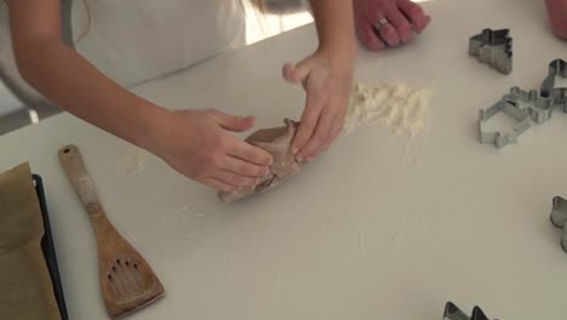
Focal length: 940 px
To fit around the star-shaped cookie cutter at (x=493, y=49), the fingers should spread 0.06 metres.
The true width of the metal cookie cutter at (x=499, y=135) is 0.06 metres.
The width of the brown dough at (x=280, y=160) is 0.07 metres.
